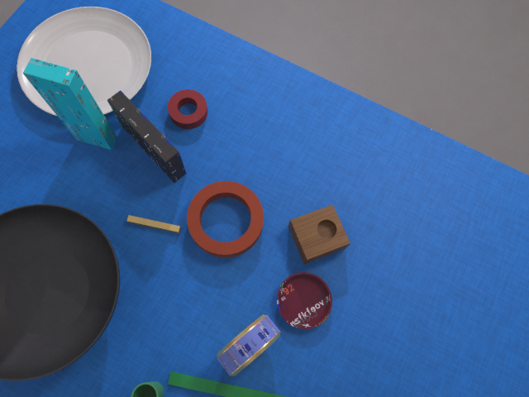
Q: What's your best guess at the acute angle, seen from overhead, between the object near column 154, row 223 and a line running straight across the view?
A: 12°
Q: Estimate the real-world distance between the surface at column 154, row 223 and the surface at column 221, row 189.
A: 11 centimeters
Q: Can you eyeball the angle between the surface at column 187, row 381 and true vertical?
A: 90°
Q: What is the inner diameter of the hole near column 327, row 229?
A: 3 centimeters
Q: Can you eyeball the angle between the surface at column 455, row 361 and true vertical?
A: 90°
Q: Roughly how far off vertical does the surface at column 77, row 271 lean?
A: 90°
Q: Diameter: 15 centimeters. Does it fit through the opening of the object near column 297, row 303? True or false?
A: False
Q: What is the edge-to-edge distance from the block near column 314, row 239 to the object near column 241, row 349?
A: 9 centimeters
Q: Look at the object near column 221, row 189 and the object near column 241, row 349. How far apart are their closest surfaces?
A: 10 centimeters
